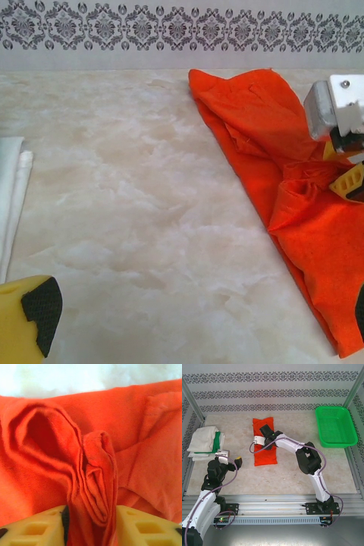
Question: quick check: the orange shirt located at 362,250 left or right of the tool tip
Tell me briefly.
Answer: Relative to the end effector, the orange shirt located at 362,250 falls on the right.

